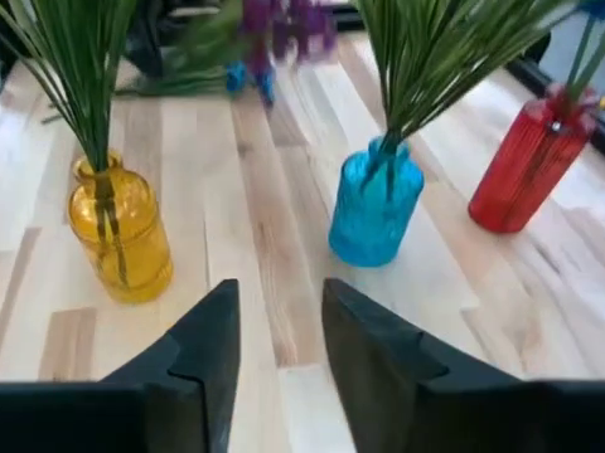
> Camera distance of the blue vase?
about 12.3 inches
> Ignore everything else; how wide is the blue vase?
about 2.4 inches
